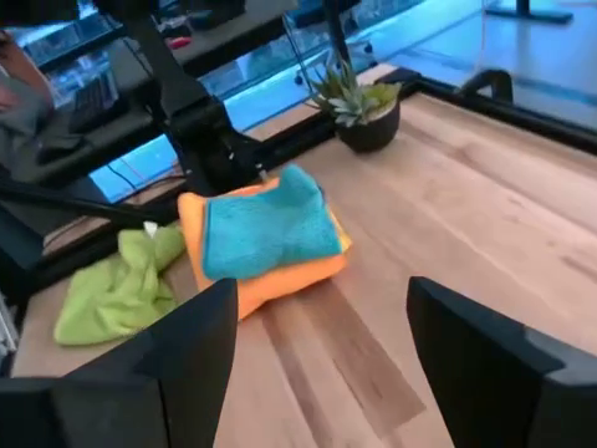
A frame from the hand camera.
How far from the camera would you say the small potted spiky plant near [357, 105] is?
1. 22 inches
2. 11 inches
1
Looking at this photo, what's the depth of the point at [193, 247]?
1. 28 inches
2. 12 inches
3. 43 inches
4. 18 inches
4
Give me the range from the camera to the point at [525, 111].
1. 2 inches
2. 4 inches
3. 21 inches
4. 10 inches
3
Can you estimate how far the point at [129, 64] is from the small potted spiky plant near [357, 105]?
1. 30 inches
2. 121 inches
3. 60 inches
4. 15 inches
1
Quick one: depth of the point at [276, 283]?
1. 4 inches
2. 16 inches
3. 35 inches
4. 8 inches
2
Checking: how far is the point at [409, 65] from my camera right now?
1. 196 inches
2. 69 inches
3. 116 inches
3
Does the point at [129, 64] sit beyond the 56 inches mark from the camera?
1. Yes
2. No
2
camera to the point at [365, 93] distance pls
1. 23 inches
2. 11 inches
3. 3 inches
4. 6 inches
1
